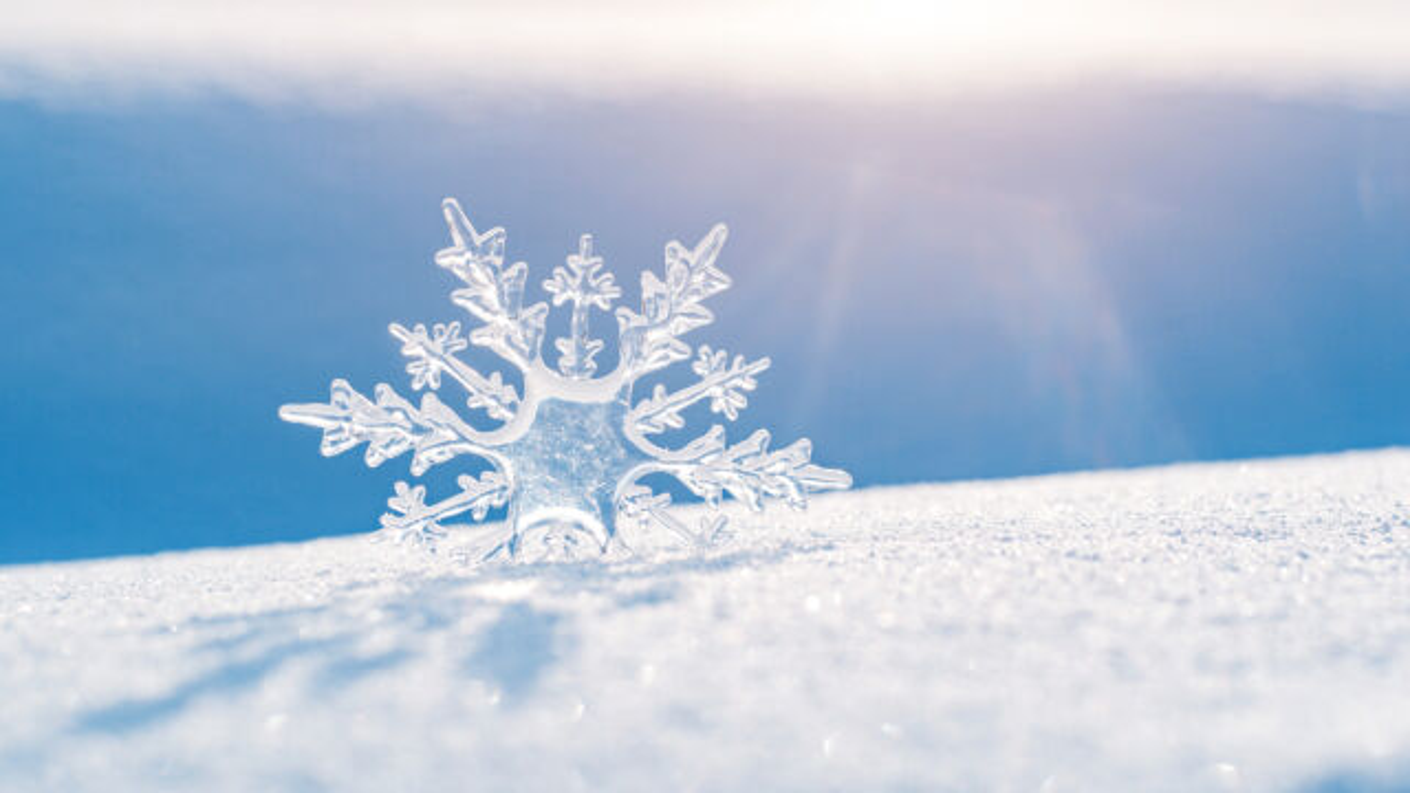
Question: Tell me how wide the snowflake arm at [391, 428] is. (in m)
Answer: It's about 0.011 m across.

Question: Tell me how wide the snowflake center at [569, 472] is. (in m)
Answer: It's about 0.017 m across.

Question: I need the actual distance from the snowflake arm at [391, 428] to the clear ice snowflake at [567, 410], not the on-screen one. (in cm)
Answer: Around 2.5 cm, point to point.

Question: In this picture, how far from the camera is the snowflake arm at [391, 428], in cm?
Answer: Roughly 26.8 cm from the viewpoint.

